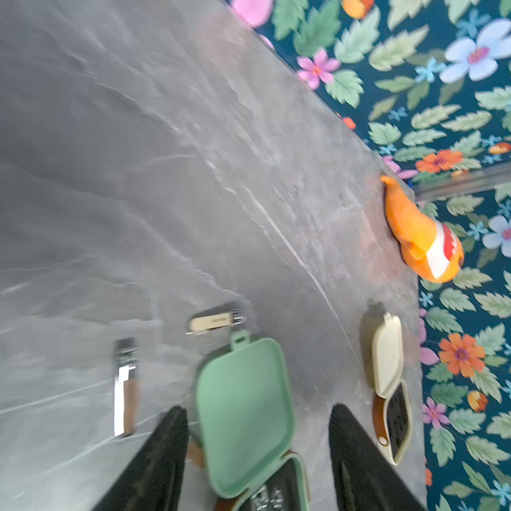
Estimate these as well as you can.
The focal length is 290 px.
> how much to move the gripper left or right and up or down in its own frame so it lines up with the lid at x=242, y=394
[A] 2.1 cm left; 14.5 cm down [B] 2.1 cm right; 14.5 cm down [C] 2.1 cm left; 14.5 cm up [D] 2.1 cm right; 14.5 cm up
[A] 2.1 cm left; 14.5 cm down
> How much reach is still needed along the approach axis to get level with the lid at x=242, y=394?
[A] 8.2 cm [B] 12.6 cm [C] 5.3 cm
[B] 12.6 cm
